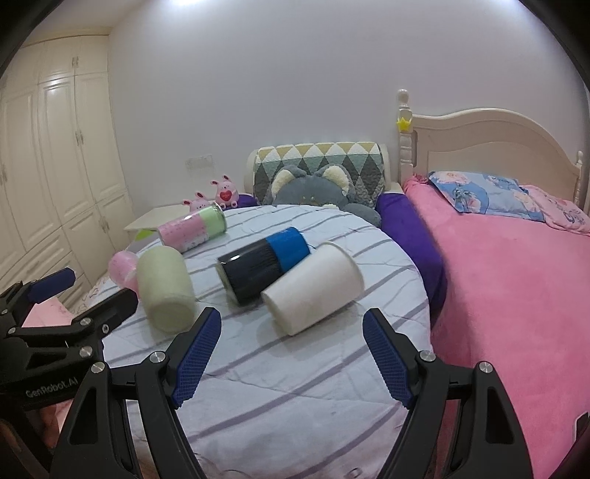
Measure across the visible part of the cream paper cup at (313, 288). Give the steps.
True size ~ 5.8 cm
Edges: (295, 266), (332, 312)
Size in pixels = sqrt((332 - 295)**2 + (312 - 266)**2) = 59 px
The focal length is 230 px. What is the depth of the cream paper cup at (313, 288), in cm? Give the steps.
Depth = focal length * true size / size in pixels = 230 * 5.8 / 59 = 22.6 cm
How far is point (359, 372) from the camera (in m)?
0.174
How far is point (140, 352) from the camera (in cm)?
21.0
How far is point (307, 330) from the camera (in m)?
0.225
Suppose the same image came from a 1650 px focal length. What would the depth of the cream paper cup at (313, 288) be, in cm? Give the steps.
Depth = focal length * true size / size in pixels = 1650 * 5.8 / 59 = 162.2 cm
